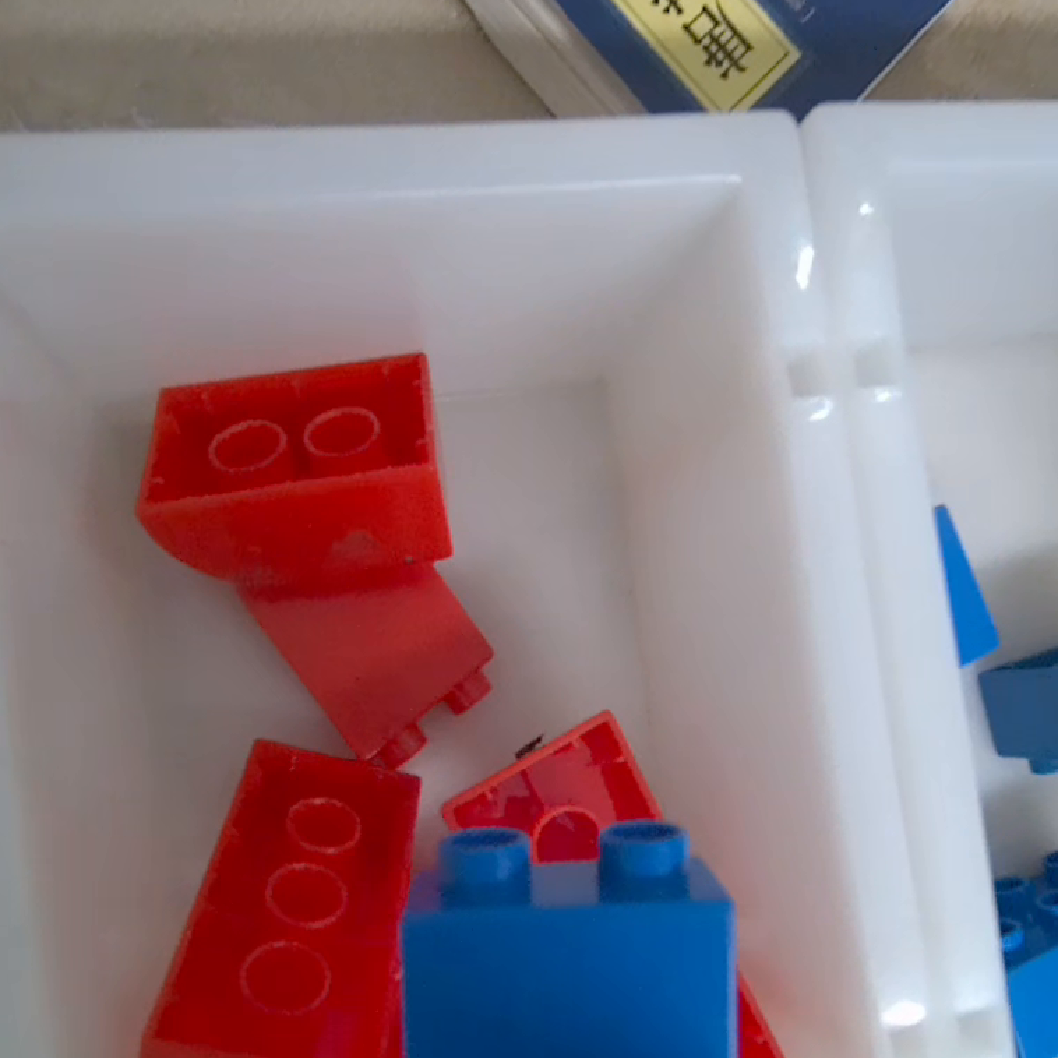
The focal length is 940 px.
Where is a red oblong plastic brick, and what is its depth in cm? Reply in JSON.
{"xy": [293, 461], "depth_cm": 15.7}
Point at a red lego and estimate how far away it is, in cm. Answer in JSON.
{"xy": [275, 1019], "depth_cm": 12.9}
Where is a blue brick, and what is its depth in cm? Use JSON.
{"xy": [564, 966], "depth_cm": 8.9}
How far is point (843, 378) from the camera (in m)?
0.13
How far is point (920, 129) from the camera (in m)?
0.13
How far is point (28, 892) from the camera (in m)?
0.11
